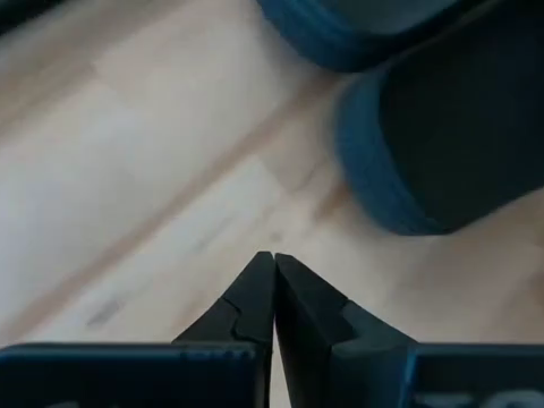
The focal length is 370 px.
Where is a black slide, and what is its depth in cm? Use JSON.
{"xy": [474, 118], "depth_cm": 15.6}
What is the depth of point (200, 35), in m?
0.163
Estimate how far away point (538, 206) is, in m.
0.194
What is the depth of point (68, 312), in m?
0.133
